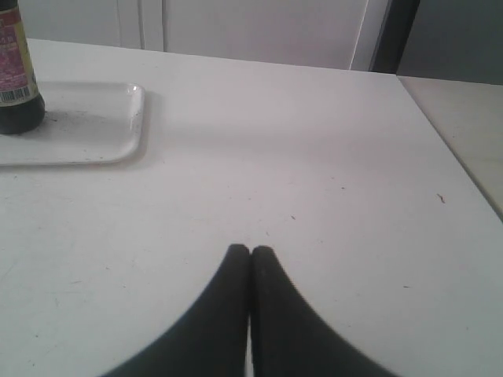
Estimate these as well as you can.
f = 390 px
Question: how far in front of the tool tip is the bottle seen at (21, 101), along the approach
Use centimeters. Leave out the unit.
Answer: 31.6

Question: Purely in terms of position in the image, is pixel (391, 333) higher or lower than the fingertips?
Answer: lower

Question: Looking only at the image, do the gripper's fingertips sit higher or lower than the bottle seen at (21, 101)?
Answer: lower

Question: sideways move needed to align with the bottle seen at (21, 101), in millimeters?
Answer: left by 238

